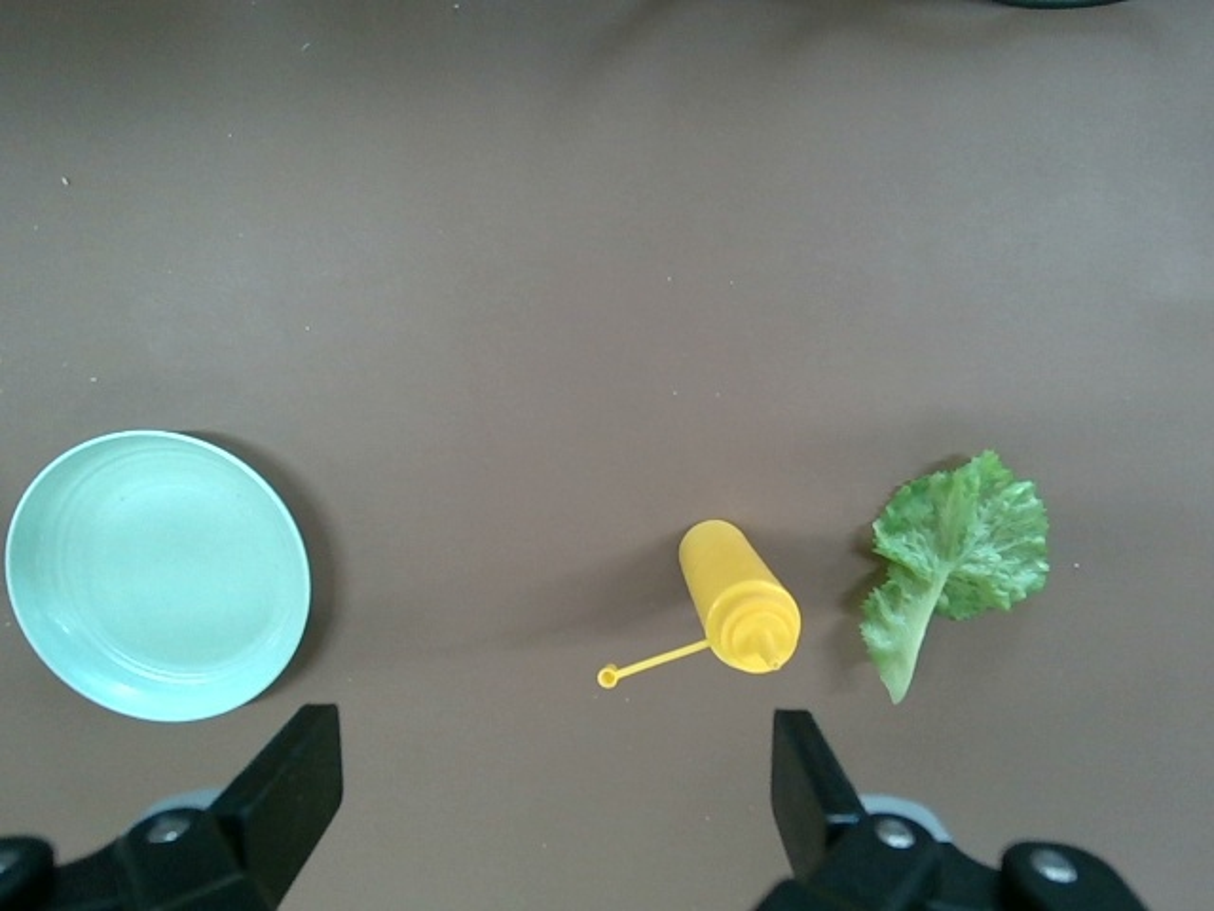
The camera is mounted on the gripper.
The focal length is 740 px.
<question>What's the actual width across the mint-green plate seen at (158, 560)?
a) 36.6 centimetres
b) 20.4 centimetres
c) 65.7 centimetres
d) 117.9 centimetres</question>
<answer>b)</answer>
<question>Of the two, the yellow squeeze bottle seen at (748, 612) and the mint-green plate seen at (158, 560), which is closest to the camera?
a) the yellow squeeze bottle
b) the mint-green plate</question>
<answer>a)</answer>
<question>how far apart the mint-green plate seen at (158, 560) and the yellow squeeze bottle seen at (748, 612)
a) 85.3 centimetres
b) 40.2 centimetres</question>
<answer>b)</answer>
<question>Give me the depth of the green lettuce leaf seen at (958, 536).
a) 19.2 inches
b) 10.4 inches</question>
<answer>a)</answer>
